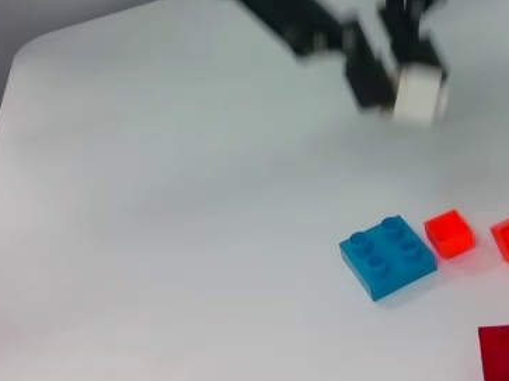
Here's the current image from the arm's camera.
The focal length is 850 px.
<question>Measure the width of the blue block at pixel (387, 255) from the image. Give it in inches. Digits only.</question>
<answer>1.3</answer>
